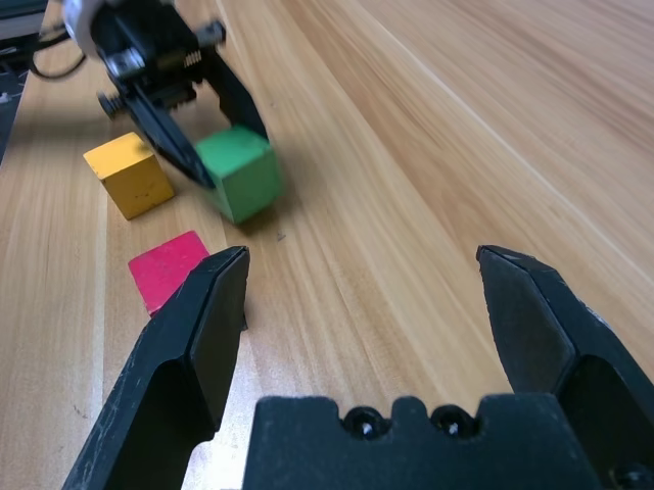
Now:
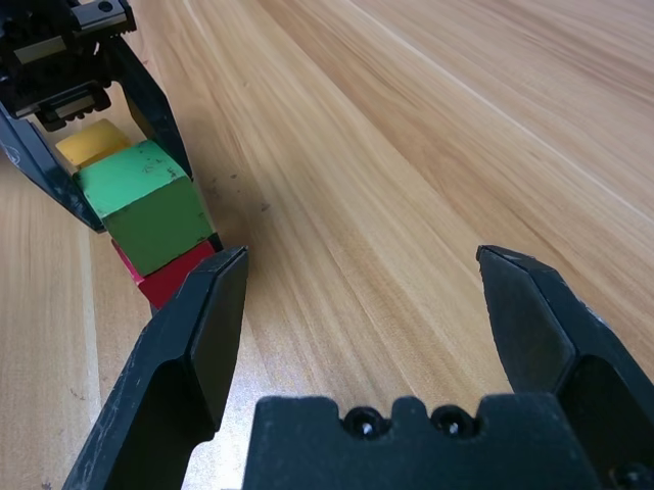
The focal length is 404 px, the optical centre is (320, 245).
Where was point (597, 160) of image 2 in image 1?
[617, 224]
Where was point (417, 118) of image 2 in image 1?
[440, 160]
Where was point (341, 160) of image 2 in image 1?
[360, 196]
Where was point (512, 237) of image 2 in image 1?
hidden
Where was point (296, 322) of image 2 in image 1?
[300, 361]
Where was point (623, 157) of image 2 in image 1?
[644, 223]
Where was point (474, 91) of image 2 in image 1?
[499, 136]
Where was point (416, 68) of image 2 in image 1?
[443, 106]
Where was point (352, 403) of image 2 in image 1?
hidden
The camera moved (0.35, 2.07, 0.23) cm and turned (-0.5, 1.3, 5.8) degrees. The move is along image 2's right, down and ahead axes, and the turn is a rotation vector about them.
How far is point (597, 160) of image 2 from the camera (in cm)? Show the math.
In image 1: (617, 224)
Lens distortion: small
With the camera's turn undone = (617, 224) rotated by (0.5, -1.3, -5.8) degrees = (600, 192)
Shift in y = 192 - 160 = 32 px
Pixels from centre = 192 - 245 = -53 px
Depth = (focal length * move down - pixels from centre * move ahead) / shift = (404 * 2.07 - (-53) * 0.23) / 32 = (836.28 - (-12.19)) / 32 = 848.47 / 32 = 26.5 cm
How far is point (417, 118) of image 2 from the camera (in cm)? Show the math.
In image 1: (440, 160)
Lens distortion: small
With the camera's turn undone = (440, 160) rotated by (0.5, -1.3, -5.8) degrees = (421, 146)
Shift in y = 146 - 118 = 28 px
Pixels from centre = 146 - 245 = -99 px
Depth = (focal length * move down - pixels from centre * move ahead) / shift = (404 * 2.07 - (-99) * 0.23) / 28 = (836.28 - (-22.77)) / 28 = 859.05 / 28 = 30.7 cm
